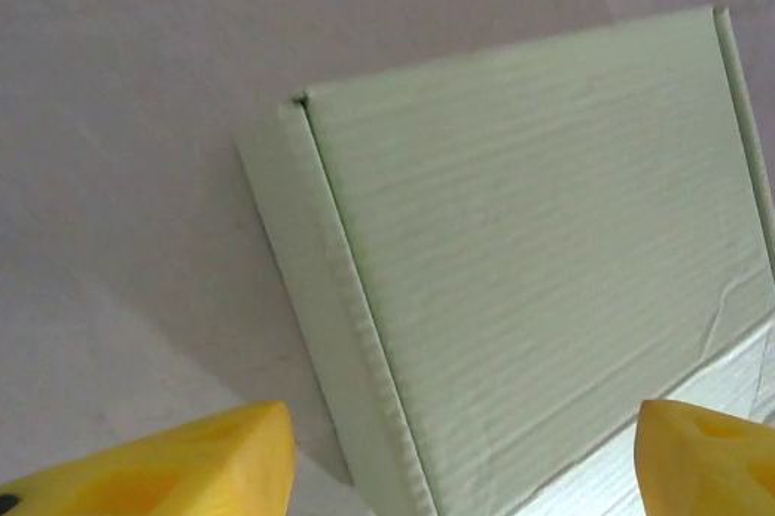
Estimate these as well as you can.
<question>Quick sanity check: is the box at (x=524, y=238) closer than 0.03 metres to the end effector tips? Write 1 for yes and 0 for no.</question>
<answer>0</answer>
